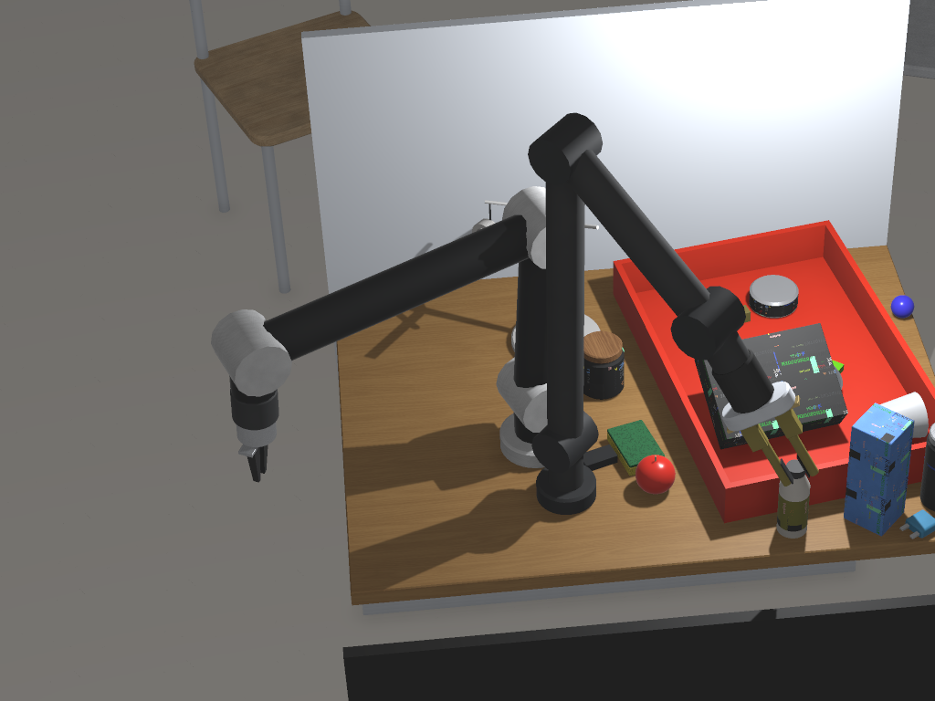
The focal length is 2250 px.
what is distance of the block at (600, 457) to the camera
(A) 2.34 m
(B) 3.65 m
Answer: (B)
I'd like the distance from the camera to the box at (878, 468).
(A) 3.43 m
(B) 6.06 m
Answer: (A)
Quick one: the ball at (902, 306) or point (848, 591), which is farther out from the camera?
(A) the ball at (902, 306)
(B) point (848, 591)
Answer: (B)
How long would a straight line from point (848, 591) to the bottle at (793, 503) be?
(A) 0.57 m
(B) 1.22 m
Answer: (B)
From the viewpoint of this shot, is point (120, 323) under 3.7 m away?
(A) Yes
(B) No
Answer: (B)
Need the closer of the bottle at (793, 503) and point (42, 401) to the camera.
(A) point (42, 401)
(B) the bottle at (793, 503)
Answer: (B)
quick q: point (715, 314) farther from cam than point (730, 286)?
(A) No
(B) Yes
Answer: (A)
Camera distance of point (31, 416)?
(A) 5.15 m
(B) 2.95 m
Answer: (A)
